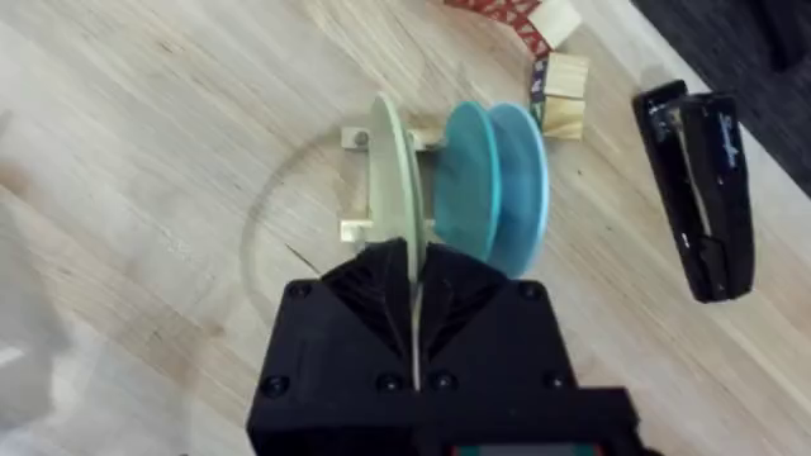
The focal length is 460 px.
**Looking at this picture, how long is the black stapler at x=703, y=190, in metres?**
About 0.175 metres, I think.

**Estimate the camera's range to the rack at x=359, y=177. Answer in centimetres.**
Close to 34.9 centimetres.

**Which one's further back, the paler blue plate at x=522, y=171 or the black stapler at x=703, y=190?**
Farther: the black stapler

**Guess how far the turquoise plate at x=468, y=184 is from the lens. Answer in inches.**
I'd estimate 11.1 inches.

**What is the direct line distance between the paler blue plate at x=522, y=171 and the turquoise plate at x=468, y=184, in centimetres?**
Somewhere around 3.5 centimetres.

